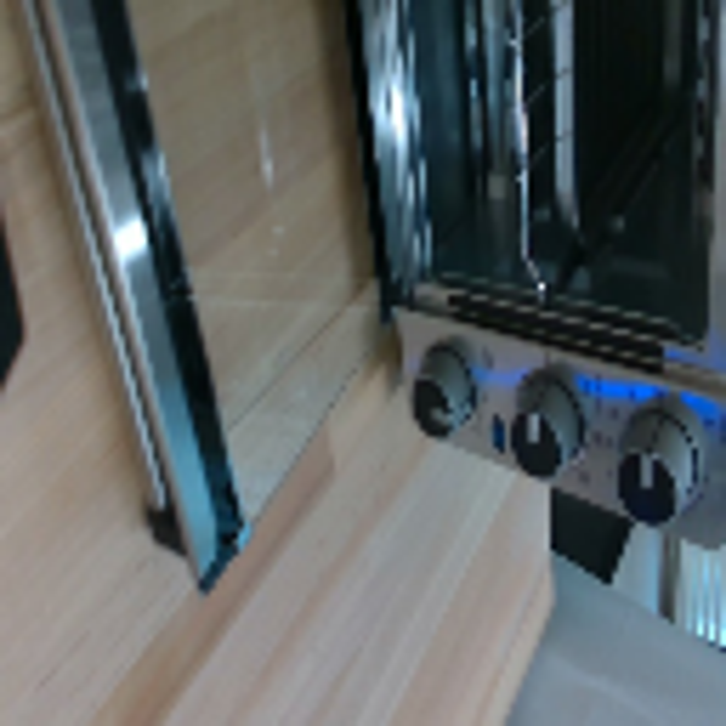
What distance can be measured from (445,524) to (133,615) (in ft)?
0.958

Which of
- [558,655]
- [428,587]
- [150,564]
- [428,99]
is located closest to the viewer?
[150,564]

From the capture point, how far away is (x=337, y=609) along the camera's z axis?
460 mm

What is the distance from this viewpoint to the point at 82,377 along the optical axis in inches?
11.61

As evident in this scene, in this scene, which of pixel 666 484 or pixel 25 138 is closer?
pixel 25 138

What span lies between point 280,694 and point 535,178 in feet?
0.888

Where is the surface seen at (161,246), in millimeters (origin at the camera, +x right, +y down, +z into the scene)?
(-82, -35, 284)

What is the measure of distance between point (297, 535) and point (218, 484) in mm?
114

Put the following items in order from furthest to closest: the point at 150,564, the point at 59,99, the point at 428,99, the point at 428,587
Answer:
1. the point at 428,587
2. the point at 428,99
3. the point at 150,564
4. the point at 59,99

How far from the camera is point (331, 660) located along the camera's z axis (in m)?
0.460

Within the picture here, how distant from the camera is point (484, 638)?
2.139 feet

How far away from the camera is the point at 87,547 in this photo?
0.306m

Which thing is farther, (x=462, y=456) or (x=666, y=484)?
(x=462, y=456)

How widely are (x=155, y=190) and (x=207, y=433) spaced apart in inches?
3.15

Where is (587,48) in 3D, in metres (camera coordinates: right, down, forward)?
(0.118, -0.124, 0.374)

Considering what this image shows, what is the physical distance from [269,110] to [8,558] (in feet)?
0.645

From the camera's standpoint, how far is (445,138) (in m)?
0.451

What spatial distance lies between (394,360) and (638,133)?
0.652 feet

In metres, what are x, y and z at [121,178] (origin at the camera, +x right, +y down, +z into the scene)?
(-0.091, -0.052, 0.266)

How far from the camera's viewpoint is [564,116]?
0.370m

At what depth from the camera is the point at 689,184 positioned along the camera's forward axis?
43.9 cm

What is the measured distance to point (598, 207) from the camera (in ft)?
1.378

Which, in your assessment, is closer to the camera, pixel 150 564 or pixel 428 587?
pixel 150 564
